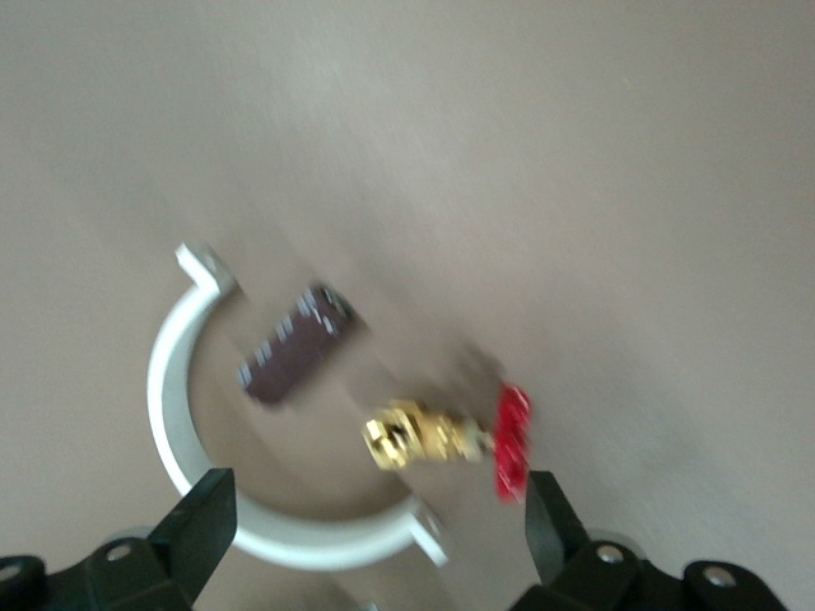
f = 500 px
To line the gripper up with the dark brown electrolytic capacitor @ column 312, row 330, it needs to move 1.5 inches to the left.
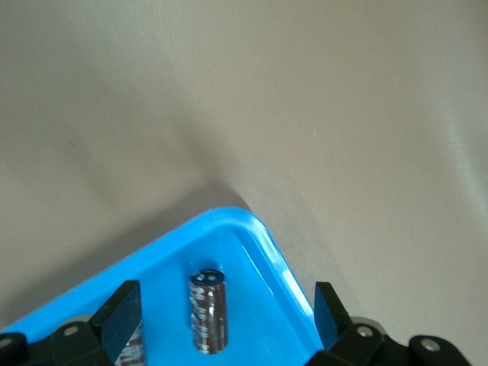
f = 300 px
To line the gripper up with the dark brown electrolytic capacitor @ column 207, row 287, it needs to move 0.8 inches to the left.
